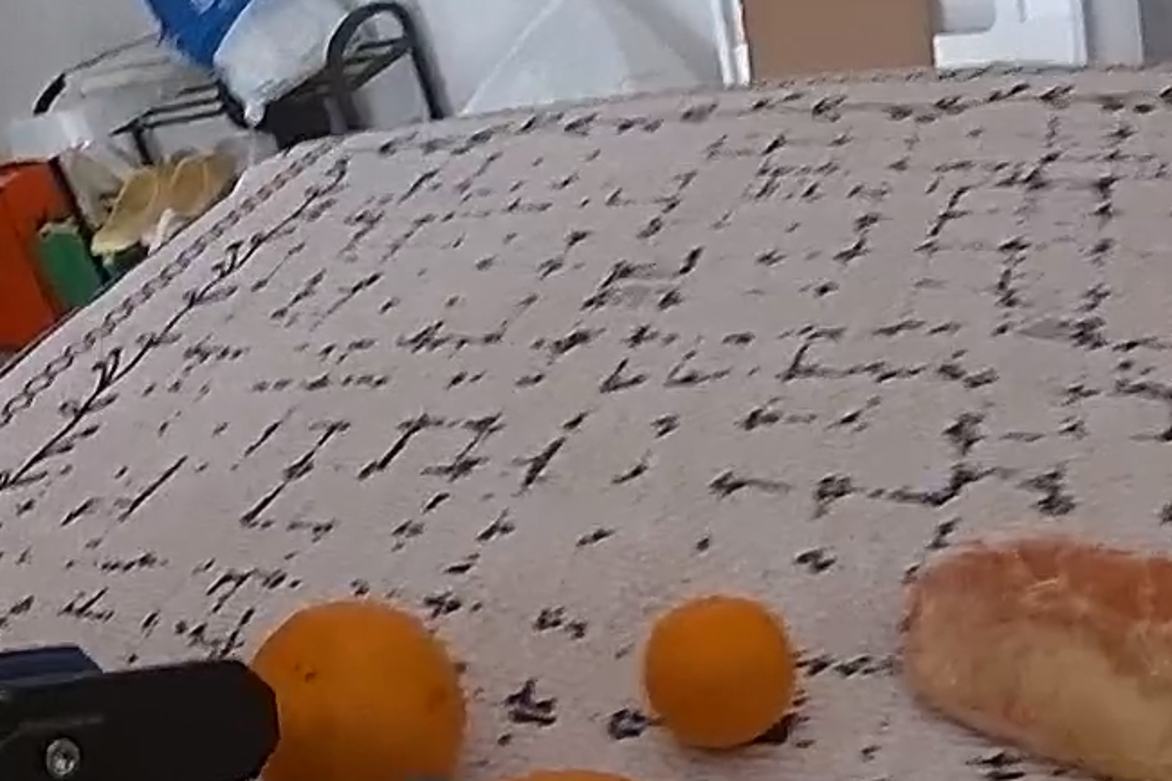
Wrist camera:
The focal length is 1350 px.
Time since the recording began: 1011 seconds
Judging by the image, how wide do you think the small mandarin at (722,673) is?
=> 2.5 centimeters.
what is distance of the small mandarin at (722,673) to the camera
=> 21.1 centimeters.
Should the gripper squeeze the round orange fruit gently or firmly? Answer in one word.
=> Gently
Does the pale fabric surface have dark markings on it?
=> Yes, the pale fabric is covered with dark markings.
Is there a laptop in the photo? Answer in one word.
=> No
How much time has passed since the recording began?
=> 1011 seconds
